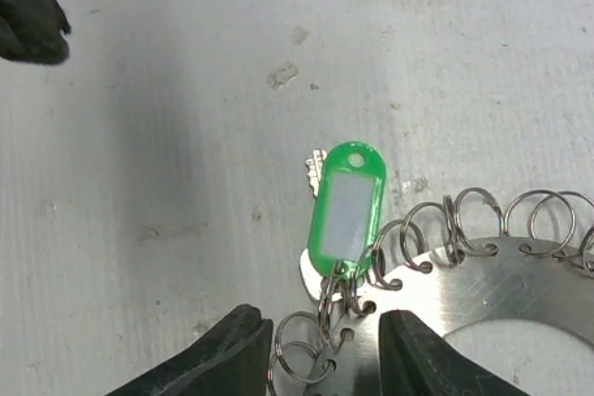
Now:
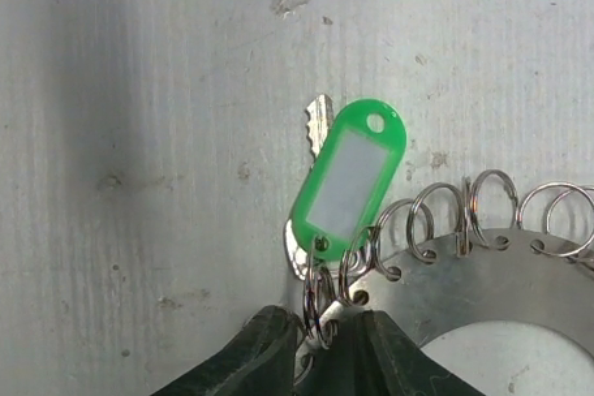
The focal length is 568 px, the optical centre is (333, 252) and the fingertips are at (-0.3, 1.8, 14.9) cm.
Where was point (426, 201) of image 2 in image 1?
[414, 219]
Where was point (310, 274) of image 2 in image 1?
[323, 291]
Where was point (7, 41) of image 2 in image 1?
[68, 136]
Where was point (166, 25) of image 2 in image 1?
[186, 108]
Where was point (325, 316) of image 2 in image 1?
[340, 325]
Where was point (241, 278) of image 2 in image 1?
[261, 301]
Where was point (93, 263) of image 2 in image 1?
[140, 301]
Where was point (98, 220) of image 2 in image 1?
[142, 266]
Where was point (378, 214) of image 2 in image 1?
[374, 235]
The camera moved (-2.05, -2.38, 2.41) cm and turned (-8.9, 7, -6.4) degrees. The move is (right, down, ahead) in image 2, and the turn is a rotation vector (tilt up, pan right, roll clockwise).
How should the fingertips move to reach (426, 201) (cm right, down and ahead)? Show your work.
Match in image 1: (414, 219)
Lens distortion: small
With the camera's turn undone = (414, 219) rotated by (8.9, -7, 6.4) degrees = (353, 135)
Parallax in x = 353 − 426 = -73 px
Pixels from centre = 353 − 333 = 20 px
Depth = (focal length × move right − pixels from centre × move ahead) / parallax = (568 × (-2.05) − 20 × 2.41) / (-73) = (-1164.4 − 48.2) / (-73) = -1212.6 / (-73) = 16.6 cm
Right of the camera = (x − centre x) × depth / focal length = (426 − 333) × 16.6 / 568 = 2.7 cm
Down from the camera = (y − centre y) × depth / focal length = (201 − 252) × 16.6 / 568 = -1.5 cm
Offset = (right, down, depth) − fingertips = (2.7, -1.5, 16.6) − (-0.3, 1.8, 14.9) = (3.0, -3.3, 1.7) cm
If I closed now, would that point be between the fingertips? no
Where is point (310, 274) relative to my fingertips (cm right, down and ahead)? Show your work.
Match in image 1: (323, 291)
Lens distortion: small
With the camera's turn undone = (323, 291) rotated by (8.9, -7, 6.4) degrees = (254, 197)
Parallax in y = 197 − 274 = -77 px
Pixels from centre = 197 − 252 = -55 px
Depth = (focal length × move down − pixels from centre × move ahead) / parallax = (568 × (-2.38) − (-55) × 2.41) / (-77) = (-1351.84 − (-132.55)) / (-77) = -1219.29 / (-77) = 15.8 cm
Right of the camera = (x − centre x) × depth / focal length = (310 − 333) × 15.8 / 568 = -0.6 cm
Down from the camera = (y − centre y) × depth / focal length = (274 − 252) × 15.8 / 568 = 0.6 cm
Offset = (right, down, depth) − fingertips = (-0.6, 0.6, 15.8) − (-0.3, 1.8, 14.9) = (-0.3, -1.2, 0.9) cm
If I closed now, would that point be between the fingertips? no
